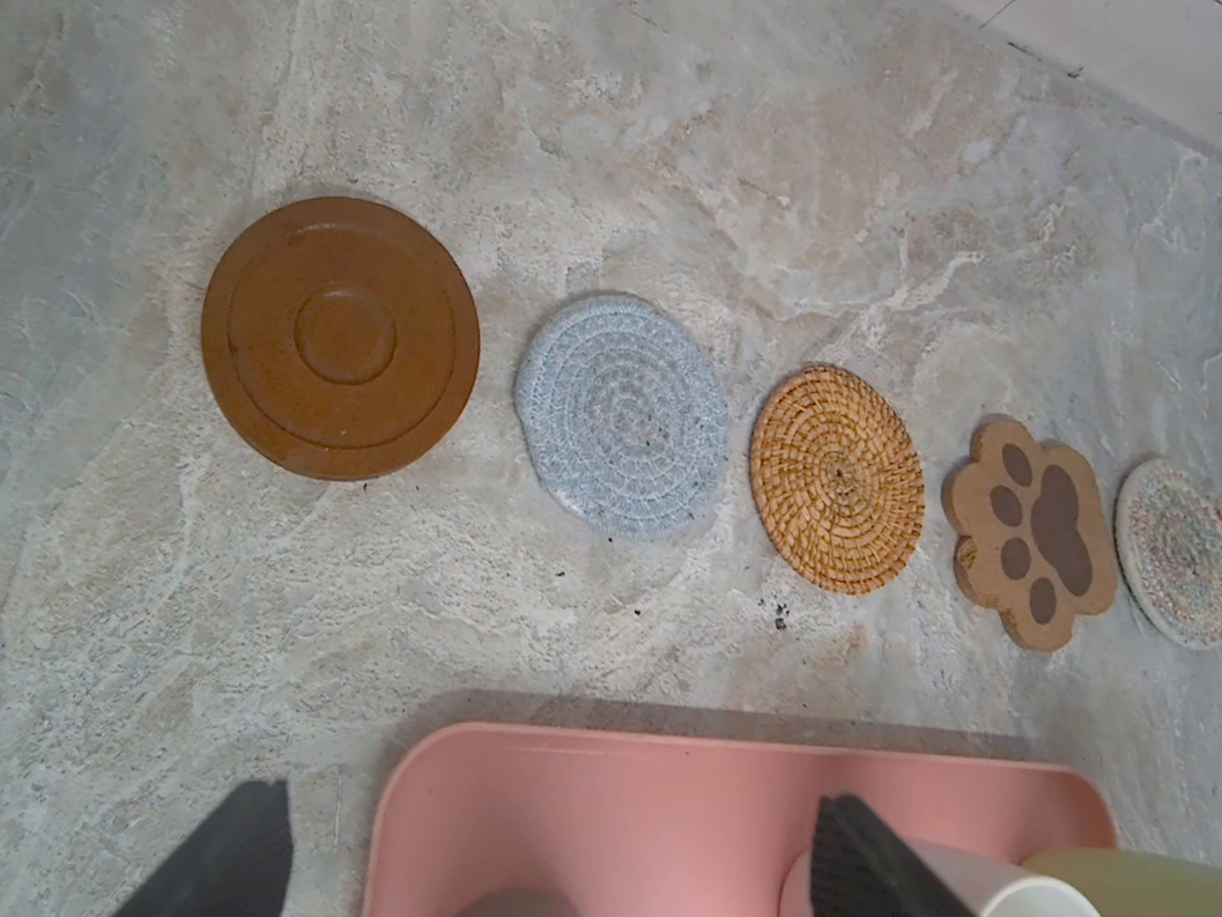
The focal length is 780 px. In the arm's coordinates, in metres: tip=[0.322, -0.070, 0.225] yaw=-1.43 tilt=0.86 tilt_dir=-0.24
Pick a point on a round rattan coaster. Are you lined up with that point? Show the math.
Round rattan coaster: pixel (834, 448)
Going straight down, the gripper lands at: (332, 690)
Offset right in the image ≈ 0.235 m
Offset up in the image ≈ 0.100 m
Image right, in the arm's axes = (cos(yaw), sin(yaw)) = (cos(-1.43), sin(-1.43)) = (0.140, -0.990)
Image up, in the arm's axes = (-sin(yaw), cos(yaw)) = (0.990, 0.140)
Move = offset right · image right + offset up · image up = 0.235 · (0.140, -0.990) + 0.100 · (0.990, 0.140) = (0.132, -0.219) m
New position = tip + move = (0.322, -0.070) + (0.132, -0.219) = (0.454, -0.289) m
Length of the move = √(0.132² + (-0.219)²) = 0.256 m
Lined up (within 0.02 m)? 0.256 ≥ 0.02, so no
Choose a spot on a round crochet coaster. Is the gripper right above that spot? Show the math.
Round crochet coaster: pixel (617, 390)
Going straight down, the gripper lands at: (332, 690)
Offset right in the image ≈ 0.114 m
Offset up in the image ≈ 0.115 m
Image right, in the arm's axes = (cos(yaw), sin(yaw)) = (cos(-1.43), sin(-1.43)) = (0.140, -0.990)
Image up, in the arm's axes = (-sin(yaw), cos(yaw)) = (0.990, 0.140)
Move = offset right · image right + offset up · image up = 0.114 · (0.140, -0.990) + 0.115 · (0.990, 0.140) = (0.130, -0.097) m
New position = tip + move = (0.322, -0.070) + (0.130, -0.097) = (0.452, -0.167) m
Length of the move = √(0.130² + (-0.097)²) = 0.162 m
Lined up (within 0.02 m)? 0.162 ≥ 0.02, so no
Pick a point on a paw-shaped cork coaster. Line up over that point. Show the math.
Paw-shaped cork coaster: pixel (1034, 563)
Going straight down, the gripper lands at: (332, 690)
Offset right in the image ≈ 0.364 m
Offset up in the image ≈ 0.049 m
Image right, in the arm's axes = (cos(yaw), sin(yaw)) = (cos(-1.43), sin(-1.43)) = (0.140, -0.990)
Image up, in the arm's axes = (-sin(yaw), cos(yaw)) = (0.990, 0.140)
Move = offset right · image right + offset up · image up = 0.364 · (0.140, -0.990) + 0.049 · (0.990, 0.140) = (0.099, -0.354) m
New position = tip + move = (0.322, -0.070) + (0.099, -0.354) = (0.421, -0.424) m
Length of the move = √(0.099² + (-0.354)²) = 0.368 m
Lined up before the move (within 0.02 m)? 0.368 ≥ 0.02, so no
